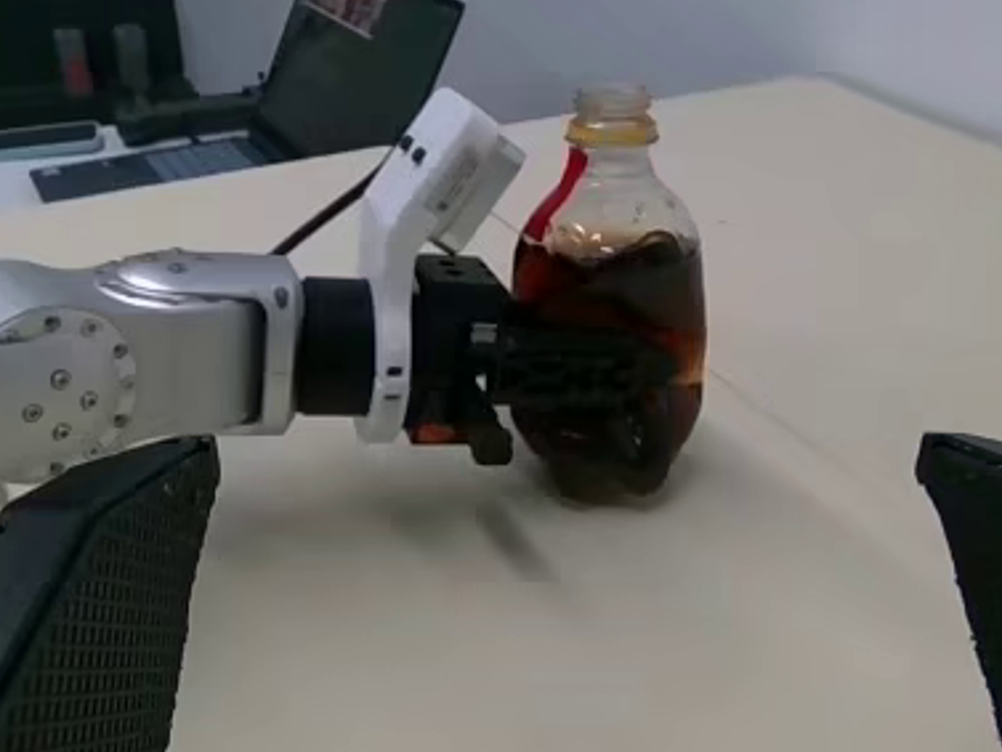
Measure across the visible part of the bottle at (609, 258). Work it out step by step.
Real size: about 15.6 cm
Edges: (609, 86), (609, 500)
Apparent size = 500 - 86 = 414 px
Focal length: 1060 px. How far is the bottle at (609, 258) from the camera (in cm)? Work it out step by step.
Distance = focal length * real size / apparent size = 1060 * 15.6 / 414 = 39.9 cm
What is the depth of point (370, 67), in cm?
96.8
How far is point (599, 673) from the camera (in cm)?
33.5
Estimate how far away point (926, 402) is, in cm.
47.1
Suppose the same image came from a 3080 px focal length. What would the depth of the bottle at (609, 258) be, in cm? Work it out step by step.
Distance = focal length * real size / apparent size = 3080 * 15.6 / 414 = 116.1 cm
